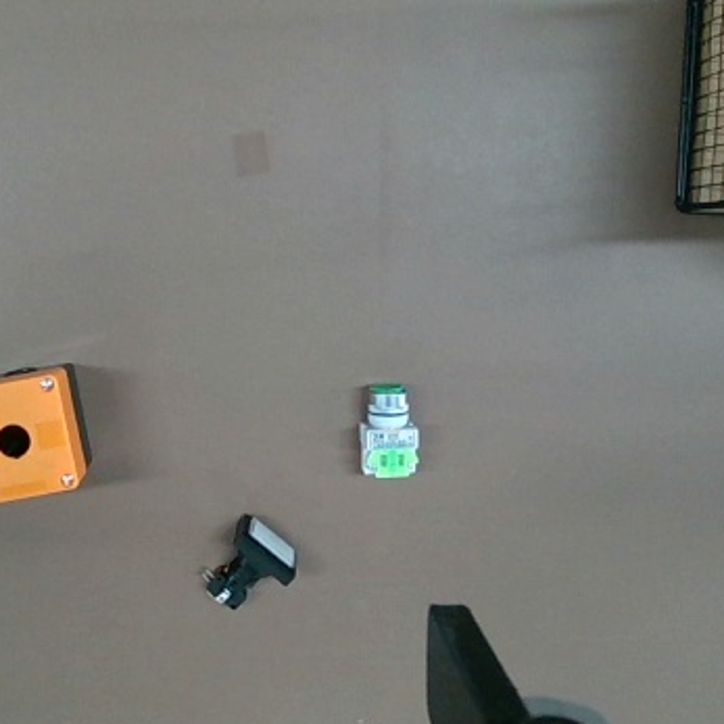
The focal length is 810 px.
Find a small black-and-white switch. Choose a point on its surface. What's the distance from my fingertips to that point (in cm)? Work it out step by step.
Where the fingertips would meet: pixel (193, 627), depth ≈ 16.4 cm
Small black-and-white switch: pixel (255, 560), depth ≈ 56.4 cm
Ahead = object depth − fingertip depth = 56.4 − 16.4 = 40.0 cm
Right of the fingertips ≈ 1.8 cm
Down from the fingertips ≈ 10.4 cm
Distance = √(ahead² + right² + down²) = √(40.0² + 1.8² + 10.4²) = 41.4 cm
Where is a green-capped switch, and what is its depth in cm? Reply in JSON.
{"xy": [389, 430], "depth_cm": 56.6}
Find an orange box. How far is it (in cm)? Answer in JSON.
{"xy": [13, 435], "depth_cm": 52.5}
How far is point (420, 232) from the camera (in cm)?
58.1
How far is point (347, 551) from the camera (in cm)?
60.0
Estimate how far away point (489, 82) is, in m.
0.574
